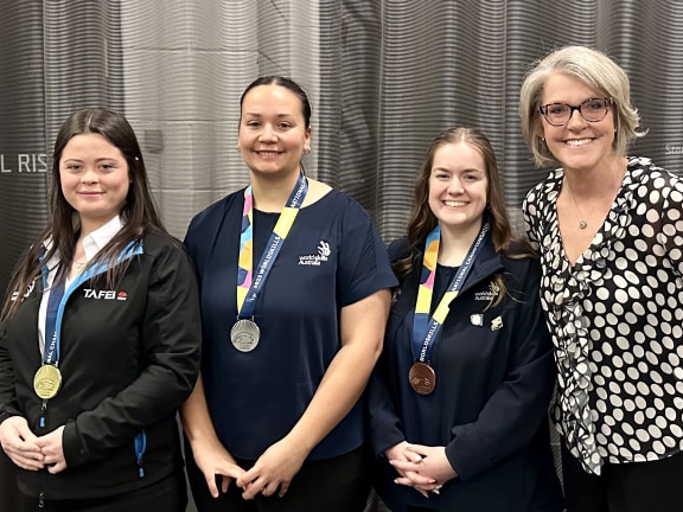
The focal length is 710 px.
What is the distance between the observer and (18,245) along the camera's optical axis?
2.27 meters

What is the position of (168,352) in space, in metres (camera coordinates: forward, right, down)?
(1.57, -0.38, 0.21)

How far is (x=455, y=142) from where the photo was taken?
1.73 meters

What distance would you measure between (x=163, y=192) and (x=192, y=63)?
1.32ft

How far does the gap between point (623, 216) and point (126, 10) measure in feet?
5.16

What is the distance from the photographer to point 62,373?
1553 mm

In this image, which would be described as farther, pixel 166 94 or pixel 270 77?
pixel 166 94

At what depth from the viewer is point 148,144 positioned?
2.18m

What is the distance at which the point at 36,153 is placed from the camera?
7.37 feet

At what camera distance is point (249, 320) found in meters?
1.64

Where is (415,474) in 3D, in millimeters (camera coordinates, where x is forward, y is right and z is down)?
(1623, 169, 497)

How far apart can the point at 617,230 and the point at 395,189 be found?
2.69ft

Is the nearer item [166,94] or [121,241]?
[121,241]

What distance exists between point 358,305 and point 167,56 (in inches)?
40.8

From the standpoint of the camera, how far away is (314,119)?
2.19m

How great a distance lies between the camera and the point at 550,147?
1615 mm

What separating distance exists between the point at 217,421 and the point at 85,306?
1.33 feet

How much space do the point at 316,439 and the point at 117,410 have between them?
1.43 ft

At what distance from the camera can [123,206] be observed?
1713 millimetres

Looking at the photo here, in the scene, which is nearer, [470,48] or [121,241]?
[121,241]

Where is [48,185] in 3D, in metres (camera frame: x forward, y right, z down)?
(2.26, -0.93, -0.22)
